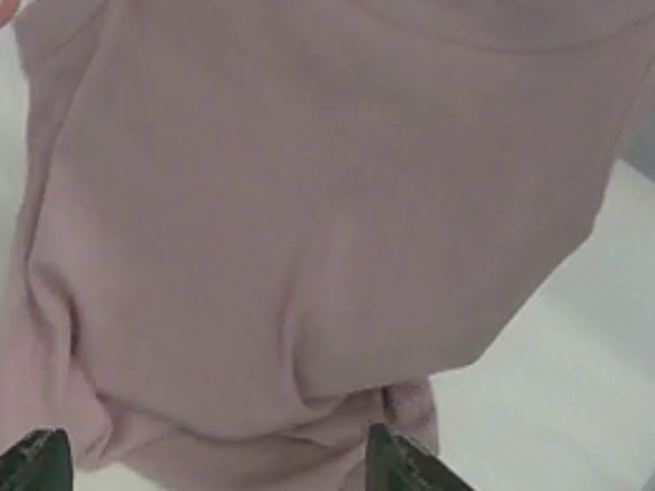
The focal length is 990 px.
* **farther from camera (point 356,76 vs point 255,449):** Point 255,449.
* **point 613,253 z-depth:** 702 mm.
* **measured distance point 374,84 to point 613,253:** 359 mm.
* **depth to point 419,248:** 426 mm.
